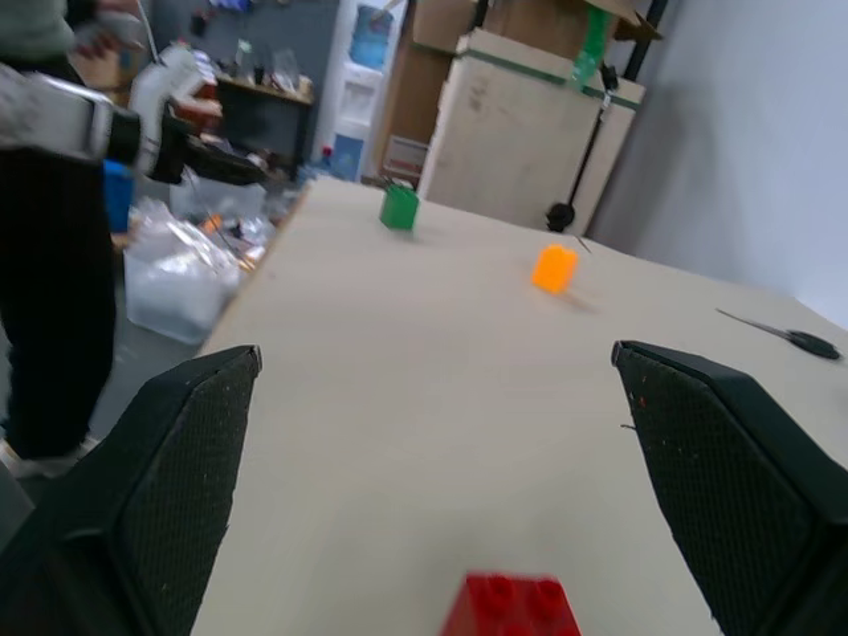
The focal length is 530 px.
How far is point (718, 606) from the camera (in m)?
0.072
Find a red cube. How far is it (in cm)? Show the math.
Pixel: (510, 604)
Endpoints: (453, 604), (569, 604)
Size in the image = 569 - 453 = 116 px
Physical size ≈ 3.4 cm
Depth = focal length · physical size / size in the image = 530 · 3.4 / 116 = 15.5 cm
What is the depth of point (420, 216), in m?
0.700
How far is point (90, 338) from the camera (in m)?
0.898
